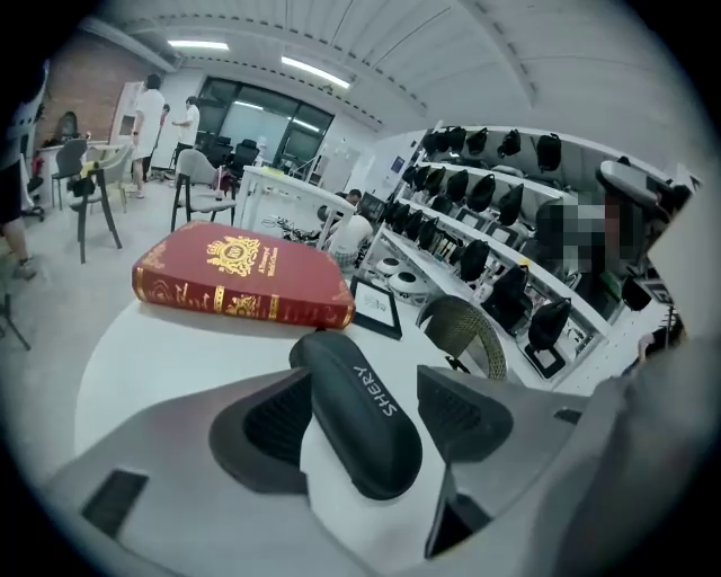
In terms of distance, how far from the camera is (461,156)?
1213mm

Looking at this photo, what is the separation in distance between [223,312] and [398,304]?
1.468 m

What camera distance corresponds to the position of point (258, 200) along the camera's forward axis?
4.389 ft

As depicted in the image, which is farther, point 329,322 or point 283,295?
point 329,322

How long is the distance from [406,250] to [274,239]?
1.292m

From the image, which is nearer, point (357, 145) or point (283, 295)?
point (283, 295)

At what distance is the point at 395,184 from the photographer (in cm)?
456.7

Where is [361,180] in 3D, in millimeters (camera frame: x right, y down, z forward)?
(-90, -2767, 4050)

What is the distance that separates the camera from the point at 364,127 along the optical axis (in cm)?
340.3

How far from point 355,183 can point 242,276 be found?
15.313ft

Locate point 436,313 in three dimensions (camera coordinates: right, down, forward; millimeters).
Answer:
(325, 125, 728)

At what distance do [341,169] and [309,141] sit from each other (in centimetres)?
120.2

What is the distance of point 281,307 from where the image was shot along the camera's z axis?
0.186 m

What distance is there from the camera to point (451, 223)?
1.099m

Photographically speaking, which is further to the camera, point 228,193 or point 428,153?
point 428,153

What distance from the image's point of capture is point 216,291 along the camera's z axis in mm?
148

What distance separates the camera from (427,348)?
0.313m

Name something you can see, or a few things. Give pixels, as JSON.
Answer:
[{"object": "glasses case", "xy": [358, 411]}]
